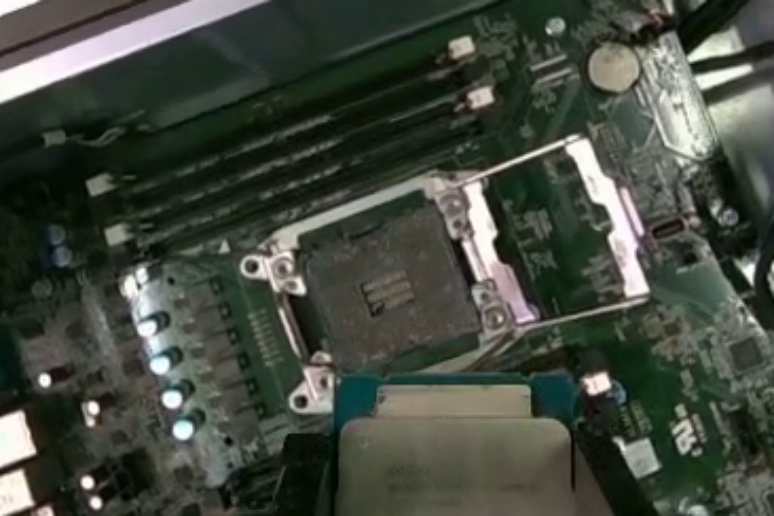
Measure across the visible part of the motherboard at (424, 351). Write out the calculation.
Physical size ≈ 27.1 cm
Opposite edges: (59, 470), (721, 255)
Size in pixels = √((721 - 59)² + (470 - 255)²) = 696 px
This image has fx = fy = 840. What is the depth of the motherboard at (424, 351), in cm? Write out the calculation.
Distance = focal length × physical size / size in pixels = 840 × 27.1 / 696 = 32.7 cm
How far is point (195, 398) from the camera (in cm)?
32.6
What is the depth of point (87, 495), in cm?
31.7
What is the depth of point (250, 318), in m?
0.328
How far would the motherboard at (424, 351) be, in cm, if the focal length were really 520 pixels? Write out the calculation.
Distance = focal length × physical size / size in pixels = 520 × 27.1 / 696 = 20.2 cm
